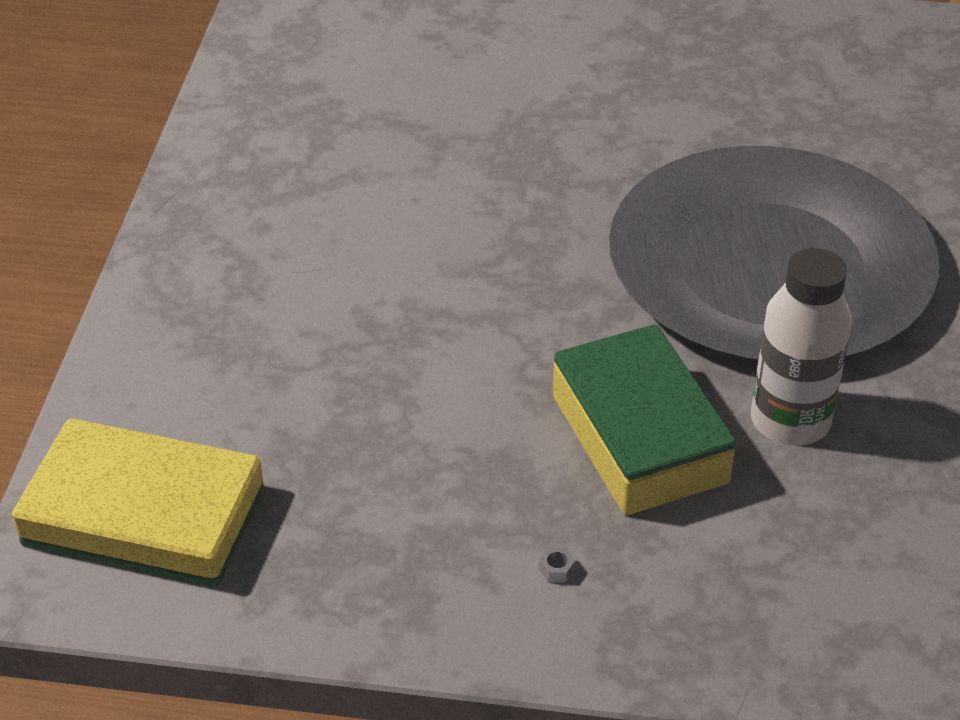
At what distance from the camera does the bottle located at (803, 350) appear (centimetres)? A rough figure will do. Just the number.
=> 93
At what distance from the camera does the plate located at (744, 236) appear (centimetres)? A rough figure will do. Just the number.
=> 110
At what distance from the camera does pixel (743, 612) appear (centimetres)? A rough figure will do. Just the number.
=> 90
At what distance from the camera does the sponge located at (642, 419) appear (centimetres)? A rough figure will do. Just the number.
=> 95
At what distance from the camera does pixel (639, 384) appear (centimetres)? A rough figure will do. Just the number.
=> 96
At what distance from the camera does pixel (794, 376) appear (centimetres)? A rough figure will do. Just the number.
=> 94
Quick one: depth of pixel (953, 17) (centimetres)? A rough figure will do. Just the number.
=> 127
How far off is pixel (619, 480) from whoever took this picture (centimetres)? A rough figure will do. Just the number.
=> 93
